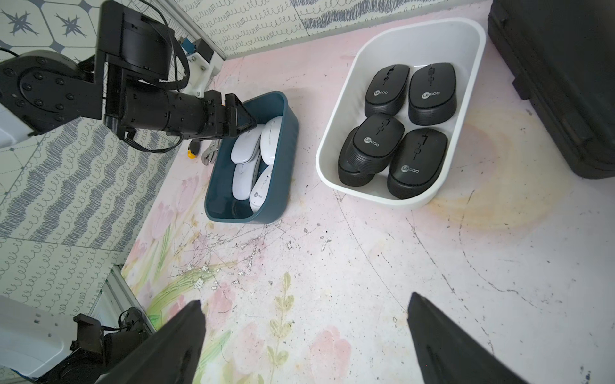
Please say whether the dark teal plastic bin located at (225, 210) lies to the right of the robot's hand. -> Nope
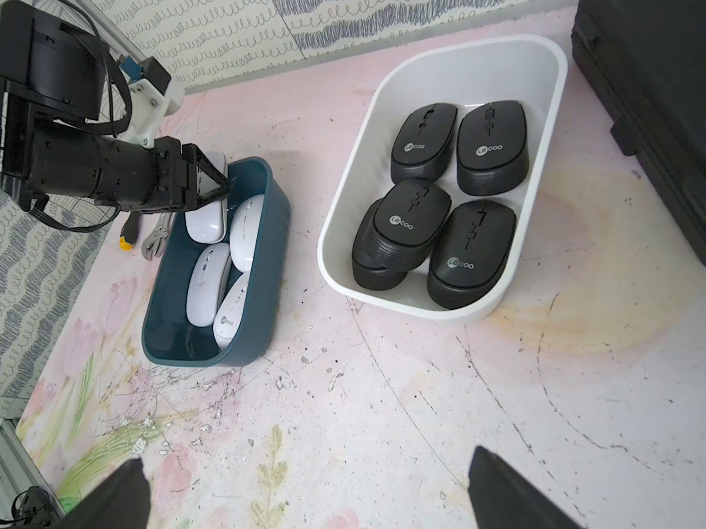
Please say whether the black case located at (682, 53) lies to the right of the robot's hand. -> Yep
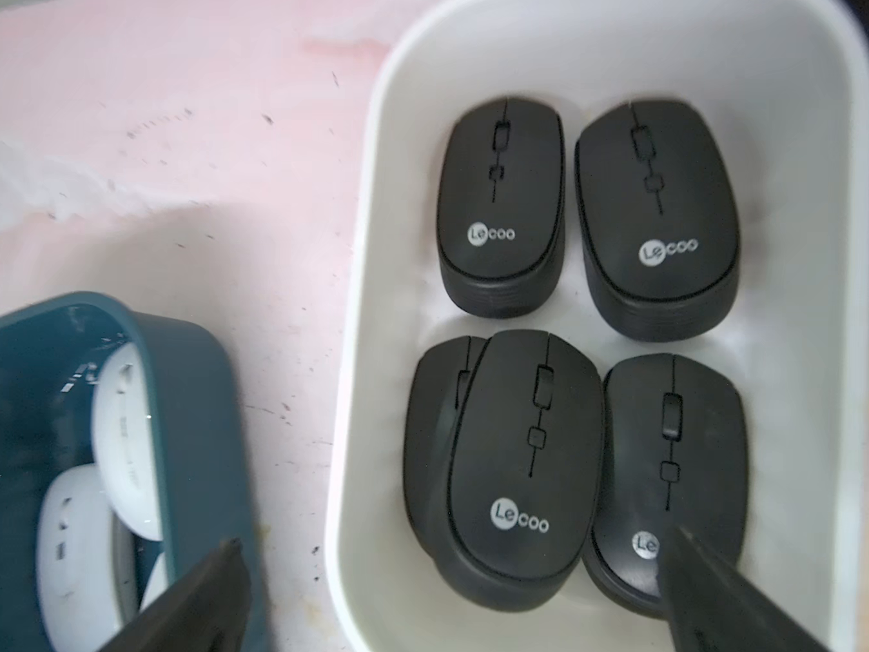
Please say whether the white round-cornered plastic bin located at (724, 32) lies to the right of the robot's hand. -> Yep
